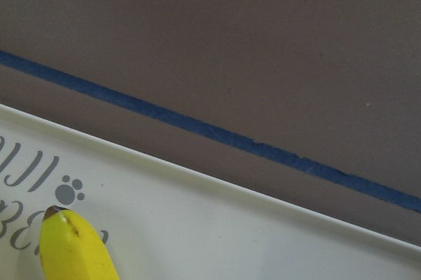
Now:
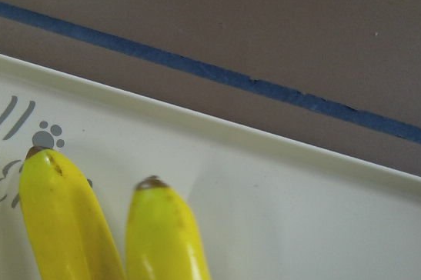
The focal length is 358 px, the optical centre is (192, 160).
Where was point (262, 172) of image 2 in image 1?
[261, 229]
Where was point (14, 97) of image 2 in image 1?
[39, 152]
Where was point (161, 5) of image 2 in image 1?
[174, 71]
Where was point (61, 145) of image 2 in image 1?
[82, 198]
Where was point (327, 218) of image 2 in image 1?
[318, 273]
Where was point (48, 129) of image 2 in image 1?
[70, 183]
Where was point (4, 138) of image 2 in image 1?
[29, 190]
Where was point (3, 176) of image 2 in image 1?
[27, 225]
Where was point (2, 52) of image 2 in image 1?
[29, 109]
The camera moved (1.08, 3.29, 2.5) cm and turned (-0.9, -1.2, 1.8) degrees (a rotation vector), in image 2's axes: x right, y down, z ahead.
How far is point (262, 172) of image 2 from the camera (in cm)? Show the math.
Match in image 1: (261, 229)
Lens distortion: small
With the camera's turn undone = (261, 229) rotated by (0.9, 1.2, -1.8) degrees = (271, 221)
Shift in y = 221 - 172 = 49 px
Pixels from centre = 221 - 160 = 61 px
Depth = (focal length * move down - pixels from centre * move ahead) / shift = (358 * 3.29 - 61 * 2.5) / 49 = (1177.82 - 152.5) / 49 = 1025.32 / 49 = 20.9 cm
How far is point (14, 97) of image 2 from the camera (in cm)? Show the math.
Match in image 1: (39, 152)
Lens distortion: small
With the camera's turn undone = (39, 152) rotated by (0.9, 1.2, -1.8) degrees = (47, 151)
Shift in y = 151 - 97 = 54 px
Pixels from centre = 151 - 160 = -9 px
Depth = (focal length * move down - pixels from centre * move ahead) / shift = (358 * 3.29 - (-9) * 2.5) / 54 = (1177.82 - (-22.5)) / 54 = 1200.32 / 54 = 22.2 cm
